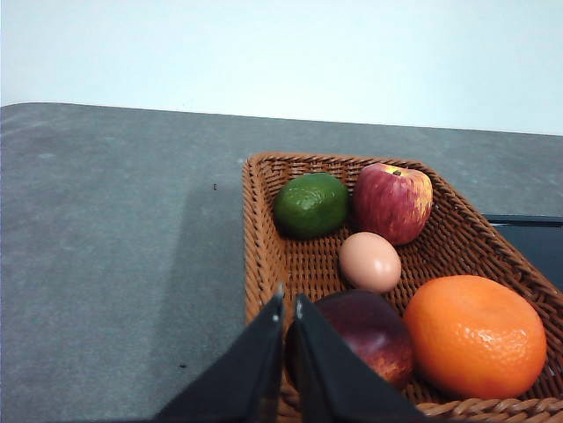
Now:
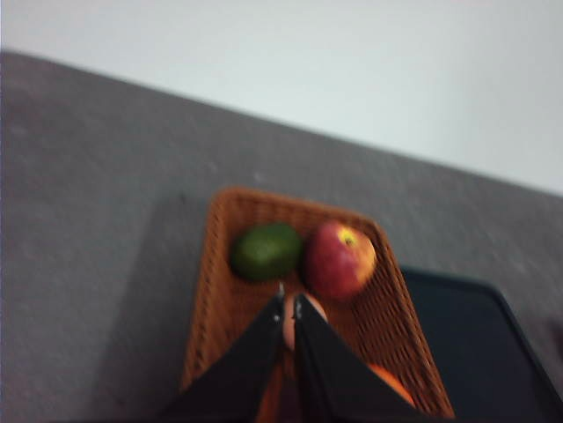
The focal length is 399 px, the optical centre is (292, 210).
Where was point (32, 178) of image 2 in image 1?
[63, 188]
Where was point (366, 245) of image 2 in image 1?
[419, 174]
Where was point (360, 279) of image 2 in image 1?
[420, 209]
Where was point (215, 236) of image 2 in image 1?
[255, 188]
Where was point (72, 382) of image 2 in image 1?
[127, 351]
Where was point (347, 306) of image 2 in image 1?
[412, 250]
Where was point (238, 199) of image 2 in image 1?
[270, 160]
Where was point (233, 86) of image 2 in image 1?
[246, 93]
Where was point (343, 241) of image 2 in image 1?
[392, 173]
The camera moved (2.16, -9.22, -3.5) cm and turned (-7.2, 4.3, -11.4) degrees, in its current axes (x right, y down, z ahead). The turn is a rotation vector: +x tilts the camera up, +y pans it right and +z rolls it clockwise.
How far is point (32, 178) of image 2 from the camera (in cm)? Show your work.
Same point in image 1: (63, 188)
Lens distortion: small
Corrected for the turn = (63, 188) rotated by (7.2, -4.3, 11.4) degrees = (30, 84)
Parallax in y = 84 - 178 = -94 px
Pixels from centre = 84 - 210 = -126 px
Depth = (focal length × move down - pixels from centre × move ahead) / parallax = (399 × (-9.22) - (-126) × (-3.5)) / (-94) = (-3678.78 - 441) / (-94) = -4119.78 / (-94) = 43.8 cm
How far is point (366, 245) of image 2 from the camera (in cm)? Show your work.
Same point in image 1: (419, 174)
Lens distortion: small
Corrected for the turn = (419, 174) rotated by (7.2, -4.3, 11.4) degrees = (398, 147)
Parallax in y = 147 - 245 = -98 px
Pixels from centre = 147 - 210 = -63 px
Depth = (focal length × move down - pixels from centre × move ahead) / parallax = (399 × (-9.22) - (-63) × (-3.5)) / (-98) = (-3678.78 - 220.5) / (-98) = -3899.28 / (-98) = 39.8 cm
